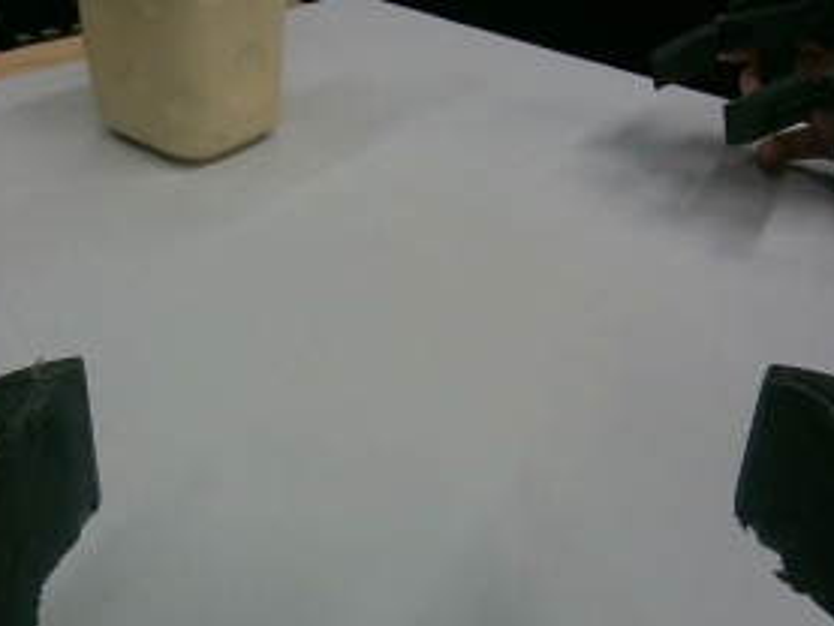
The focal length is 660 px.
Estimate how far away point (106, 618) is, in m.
0.16
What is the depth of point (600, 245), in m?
0.33
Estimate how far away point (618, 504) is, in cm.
20.8
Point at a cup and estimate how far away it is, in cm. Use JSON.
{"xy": [185, 73], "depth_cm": 30.8}
